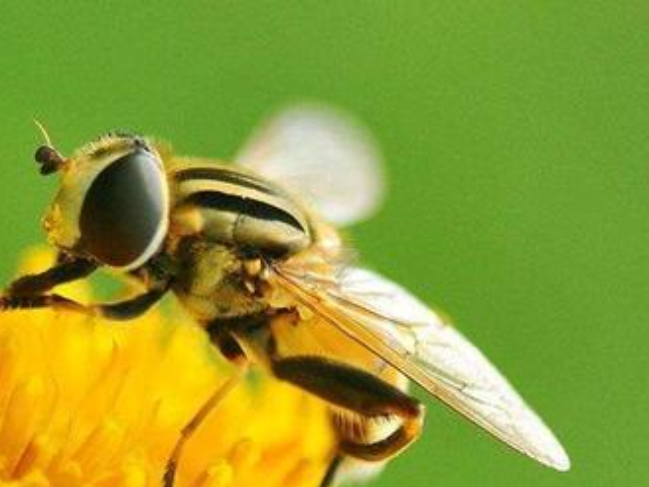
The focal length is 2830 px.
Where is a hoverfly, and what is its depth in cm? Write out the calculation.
Position in the image: (273, 280)
Endpoints: (40, 146), (569, 462)
Size in the image = sqrt((569 - 40)^2 + (462 - 146)^2) = 616 px
True size ≈ 1.2 cm
Depth = focal length * true size / size in the image = 2830 * 1.2 / 616 = 5.5 cm
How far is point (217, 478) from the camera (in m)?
0.056
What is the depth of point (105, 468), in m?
0.055
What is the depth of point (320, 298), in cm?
5.7
